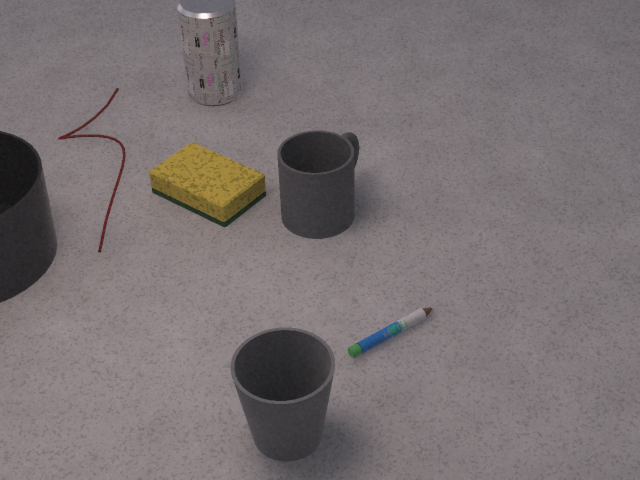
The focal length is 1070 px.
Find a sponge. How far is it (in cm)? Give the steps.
Position in the image: (208, 184)
Edge pixels: (162, 162), (253, 205)
Size in pixels = sqrt((253 - 162)**2 + (205 - 162)**2) = 101 px
Actual size ~ 10.9 cm
Depth = focal length * actual size / size in pixels = 1070 * 10.9 / 101 = 115.5 cm
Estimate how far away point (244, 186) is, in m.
1.098
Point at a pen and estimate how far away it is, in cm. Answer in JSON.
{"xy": [388, 332], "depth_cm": 95.8}
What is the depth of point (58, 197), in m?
1.141
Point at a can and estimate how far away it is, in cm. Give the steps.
Position in the image: (210, 50)
Edge pixels: (183, 54), (238, 49)
Size in pixels = sqrt((238 - 183)**2 + (54 - 49)**2) = 55 px
Actual size ~ 6.3 cm
Depth = focal length * actual size / size in pixels = 1070 * 6.3 / 55 = 122.6 cm
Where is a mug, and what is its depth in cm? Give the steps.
Position in the image: (317, 193)
Edge pixels: (318, 130), (318, 238)
Size in pixels = 238 - 130 = 108 px
Actual size ~ 11.0 cm
Depth = focal length * actual size / size in pixels = 1070 * 11.0 / 108 = 109.0 cm
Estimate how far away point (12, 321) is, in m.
0.995
